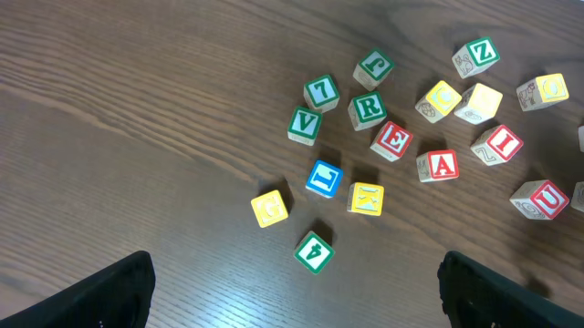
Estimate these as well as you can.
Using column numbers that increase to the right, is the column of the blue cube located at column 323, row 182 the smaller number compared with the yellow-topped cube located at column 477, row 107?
Yes
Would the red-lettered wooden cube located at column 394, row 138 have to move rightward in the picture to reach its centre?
No
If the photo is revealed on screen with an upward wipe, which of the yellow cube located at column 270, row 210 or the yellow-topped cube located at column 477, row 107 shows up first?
The yellow cube
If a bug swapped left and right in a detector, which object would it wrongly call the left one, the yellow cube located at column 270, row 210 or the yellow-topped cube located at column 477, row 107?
The yellow-topped cube
